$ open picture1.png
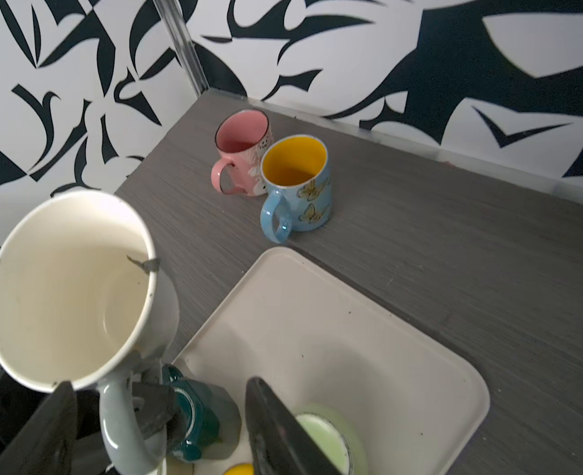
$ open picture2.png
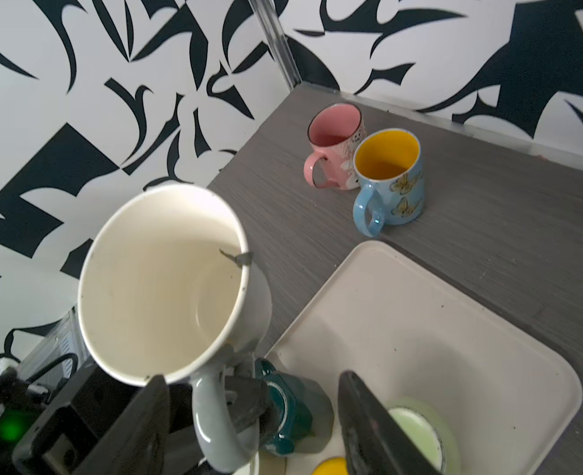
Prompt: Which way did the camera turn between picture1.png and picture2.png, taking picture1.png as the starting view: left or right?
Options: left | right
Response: left

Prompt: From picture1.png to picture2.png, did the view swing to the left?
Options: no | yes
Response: yes

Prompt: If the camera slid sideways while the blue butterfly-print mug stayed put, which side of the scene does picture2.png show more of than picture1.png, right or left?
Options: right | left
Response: left

